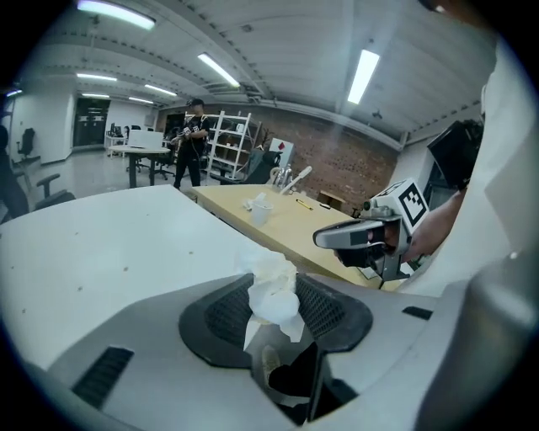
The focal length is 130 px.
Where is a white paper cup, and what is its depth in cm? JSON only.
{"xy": [261, 211], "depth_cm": 40.2}
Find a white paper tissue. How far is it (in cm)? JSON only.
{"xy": [274, 274], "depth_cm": 9.9}
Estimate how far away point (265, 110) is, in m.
3.12
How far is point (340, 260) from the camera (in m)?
0.21
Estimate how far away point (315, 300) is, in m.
0.07
